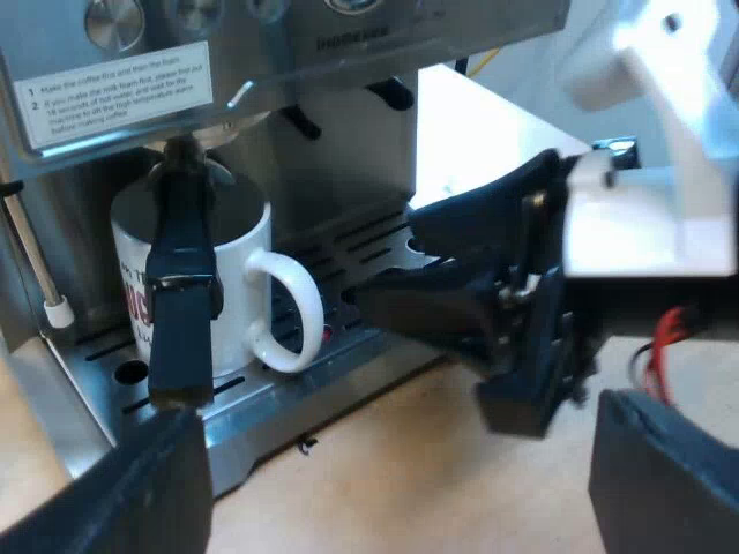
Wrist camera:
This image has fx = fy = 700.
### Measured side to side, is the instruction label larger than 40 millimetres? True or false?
false

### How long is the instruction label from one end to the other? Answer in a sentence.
That's around 69 millimetres.

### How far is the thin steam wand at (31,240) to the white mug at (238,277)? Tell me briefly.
Estimated: 105 millimetres.

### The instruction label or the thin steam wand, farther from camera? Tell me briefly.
The thin steam wand.

